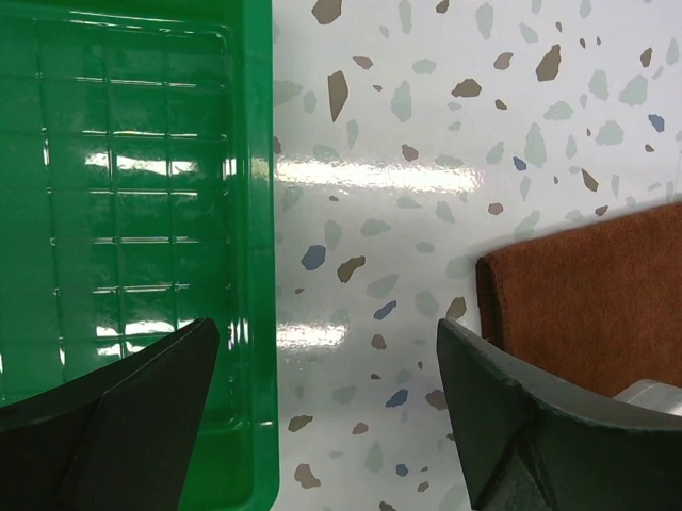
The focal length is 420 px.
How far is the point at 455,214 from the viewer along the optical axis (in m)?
0.25

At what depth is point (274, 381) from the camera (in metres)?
0.18

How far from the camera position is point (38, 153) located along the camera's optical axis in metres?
0.20

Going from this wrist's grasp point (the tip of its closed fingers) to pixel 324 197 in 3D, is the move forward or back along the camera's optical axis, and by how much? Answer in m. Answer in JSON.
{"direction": "forward", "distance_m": 0.085}

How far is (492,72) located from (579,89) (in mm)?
62

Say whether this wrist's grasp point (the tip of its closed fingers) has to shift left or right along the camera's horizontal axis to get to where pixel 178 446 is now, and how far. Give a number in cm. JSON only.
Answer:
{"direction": "left", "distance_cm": 3.8}

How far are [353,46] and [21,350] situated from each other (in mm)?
234

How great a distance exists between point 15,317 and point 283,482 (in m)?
0.17

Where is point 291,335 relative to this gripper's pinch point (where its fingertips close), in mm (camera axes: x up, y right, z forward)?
(-20, -24, 90)

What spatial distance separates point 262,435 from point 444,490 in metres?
0.16

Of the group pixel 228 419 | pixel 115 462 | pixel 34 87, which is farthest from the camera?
pixel 228 419

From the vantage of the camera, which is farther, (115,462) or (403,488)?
(403,488)

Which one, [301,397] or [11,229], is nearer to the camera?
[11,229]

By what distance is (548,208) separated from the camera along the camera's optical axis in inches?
10.47

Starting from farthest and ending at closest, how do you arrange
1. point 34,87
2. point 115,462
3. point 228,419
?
point 228,419 → point 34,87 → point 115,462

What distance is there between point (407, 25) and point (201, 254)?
171 mm

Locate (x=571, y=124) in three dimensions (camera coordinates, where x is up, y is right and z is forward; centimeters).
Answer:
(8.6, 14.3, 26.3)

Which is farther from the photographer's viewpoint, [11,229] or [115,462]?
[11,229]

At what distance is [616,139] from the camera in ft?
0.89

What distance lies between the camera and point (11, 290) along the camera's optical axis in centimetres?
20.2

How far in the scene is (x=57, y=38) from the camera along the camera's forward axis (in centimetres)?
19.3

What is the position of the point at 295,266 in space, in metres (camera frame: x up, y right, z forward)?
(-0.004, -0.029, 0.234)

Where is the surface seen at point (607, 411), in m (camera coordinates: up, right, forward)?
(-0.026, 0.044, 0.070)

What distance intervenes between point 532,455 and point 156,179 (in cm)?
20.4

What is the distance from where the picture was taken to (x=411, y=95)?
0.778ft

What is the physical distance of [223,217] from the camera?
22.1 cm

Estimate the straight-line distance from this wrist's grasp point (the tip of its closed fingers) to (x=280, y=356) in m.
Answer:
0.10
